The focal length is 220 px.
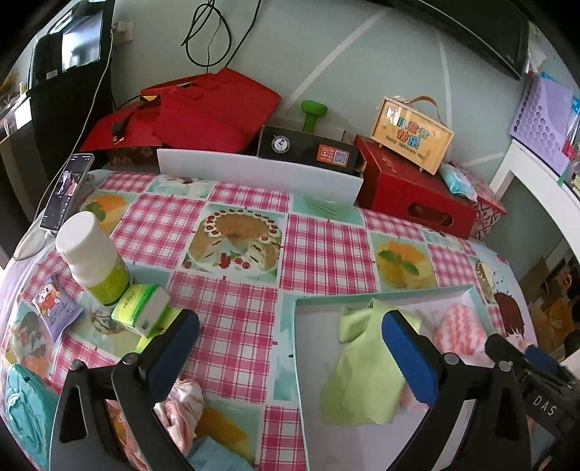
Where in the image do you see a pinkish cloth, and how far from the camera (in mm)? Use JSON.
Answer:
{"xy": [181, 406], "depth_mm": 124}

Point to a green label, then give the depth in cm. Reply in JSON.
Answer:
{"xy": [110, 286], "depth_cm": 16.1}

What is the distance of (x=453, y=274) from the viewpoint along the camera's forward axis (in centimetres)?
30.3

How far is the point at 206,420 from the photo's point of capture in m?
0.137

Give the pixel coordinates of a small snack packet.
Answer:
[54, 306]

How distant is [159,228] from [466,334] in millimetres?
422

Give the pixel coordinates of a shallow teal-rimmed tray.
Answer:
(381, 292)

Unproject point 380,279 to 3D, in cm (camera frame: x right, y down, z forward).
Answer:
(11.9, 3.9, 27.2)

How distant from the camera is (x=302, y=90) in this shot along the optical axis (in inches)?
19.90

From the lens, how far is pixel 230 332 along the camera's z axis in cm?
19.9

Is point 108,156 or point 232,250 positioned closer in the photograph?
point 232,250

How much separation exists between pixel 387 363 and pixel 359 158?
0.345m

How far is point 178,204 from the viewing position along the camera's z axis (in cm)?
29.5

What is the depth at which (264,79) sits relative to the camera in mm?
486

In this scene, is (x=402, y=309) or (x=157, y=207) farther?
(x=157, y=207)

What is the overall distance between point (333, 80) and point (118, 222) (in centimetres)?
60.6

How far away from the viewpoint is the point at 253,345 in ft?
0.637

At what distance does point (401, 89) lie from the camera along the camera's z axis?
45.1 centimetres

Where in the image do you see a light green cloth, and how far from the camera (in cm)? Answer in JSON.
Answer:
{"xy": [363, 373], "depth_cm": 17.4}

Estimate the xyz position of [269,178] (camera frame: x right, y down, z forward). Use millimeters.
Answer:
(-35, -126, 379)

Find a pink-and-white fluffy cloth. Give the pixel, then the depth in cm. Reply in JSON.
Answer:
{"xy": [459, 332], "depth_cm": 20.2}

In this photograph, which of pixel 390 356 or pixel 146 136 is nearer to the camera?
pixel 390 356

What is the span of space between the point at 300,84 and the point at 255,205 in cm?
43.7
